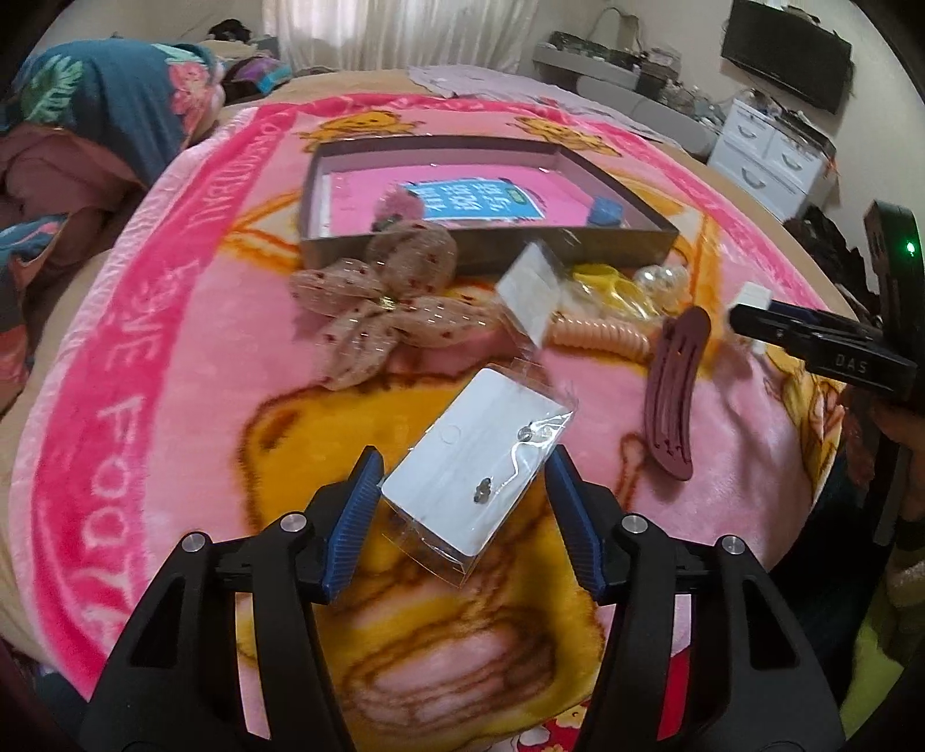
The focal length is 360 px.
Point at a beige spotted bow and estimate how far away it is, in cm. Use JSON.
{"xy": [388, 301], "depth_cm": 18.3}
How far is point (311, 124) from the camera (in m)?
0.48
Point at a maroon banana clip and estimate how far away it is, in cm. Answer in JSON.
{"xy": [674, 394], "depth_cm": 17.1}
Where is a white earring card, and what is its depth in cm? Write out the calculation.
Position in the image: (477, 466)
Edges: (427, 429), (522, 496)
Span in the image = √((522 - 427)² + (496 - 429)²) = 116 px
Actual span ≈ 3.9 cm
Distance = focal length · actual span / span in the image = 360 · 3.9 / 116 = 12.1 cm
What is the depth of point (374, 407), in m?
0.16
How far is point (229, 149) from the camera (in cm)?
37.8
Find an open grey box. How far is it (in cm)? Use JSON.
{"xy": [578, 246], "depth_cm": 23.7}
